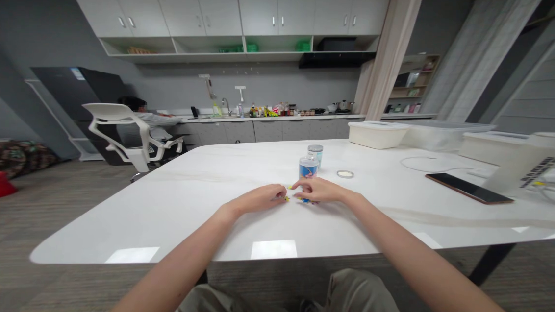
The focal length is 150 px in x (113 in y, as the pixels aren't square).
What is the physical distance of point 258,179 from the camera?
0.504 metres

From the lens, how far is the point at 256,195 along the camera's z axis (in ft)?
1.119

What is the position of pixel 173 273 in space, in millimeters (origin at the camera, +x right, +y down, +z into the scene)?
(-143, 216, 201)

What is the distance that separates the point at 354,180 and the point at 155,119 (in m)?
2.372

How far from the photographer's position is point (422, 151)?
0.743 meters

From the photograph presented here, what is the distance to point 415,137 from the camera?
2.551 feet

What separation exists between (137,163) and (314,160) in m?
2.086

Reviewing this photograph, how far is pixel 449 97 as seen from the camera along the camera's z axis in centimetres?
232.7

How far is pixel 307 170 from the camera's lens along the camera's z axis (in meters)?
0.419

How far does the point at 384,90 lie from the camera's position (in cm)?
192.5

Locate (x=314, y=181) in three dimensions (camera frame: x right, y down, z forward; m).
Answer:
(0.090, 0.084, 0.363)

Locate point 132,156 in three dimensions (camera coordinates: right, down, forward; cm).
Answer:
(-153.8, 0.7, 166.9)

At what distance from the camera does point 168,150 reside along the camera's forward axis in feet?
6.145

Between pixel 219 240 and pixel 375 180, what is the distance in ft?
1.599

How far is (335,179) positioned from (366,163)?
0.217m

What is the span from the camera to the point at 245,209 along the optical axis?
311 millimetres
